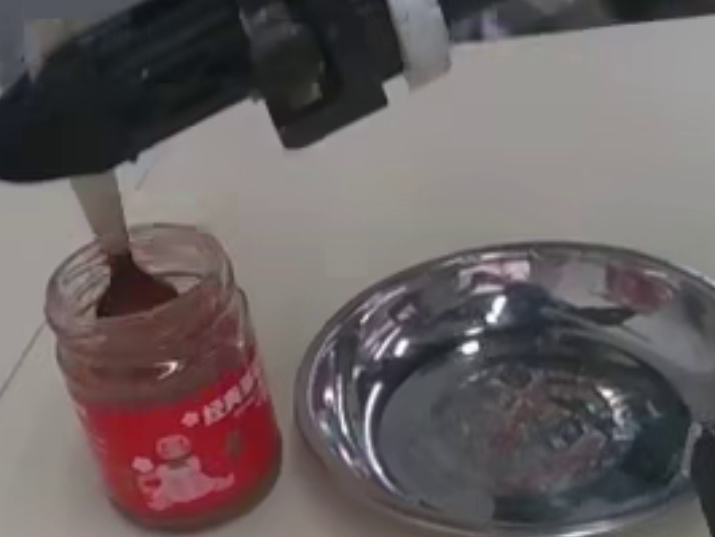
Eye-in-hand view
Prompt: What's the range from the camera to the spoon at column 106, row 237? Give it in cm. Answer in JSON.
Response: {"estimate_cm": 29.7}

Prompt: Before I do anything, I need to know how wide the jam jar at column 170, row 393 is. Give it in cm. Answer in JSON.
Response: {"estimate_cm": 5.4}

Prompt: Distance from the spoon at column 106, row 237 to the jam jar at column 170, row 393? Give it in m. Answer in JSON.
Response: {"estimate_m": 0.047}

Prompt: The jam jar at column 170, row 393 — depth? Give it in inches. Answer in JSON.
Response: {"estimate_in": 11.4}

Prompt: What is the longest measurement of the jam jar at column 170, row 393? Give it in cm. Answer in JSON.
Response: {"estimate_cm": 9.7}

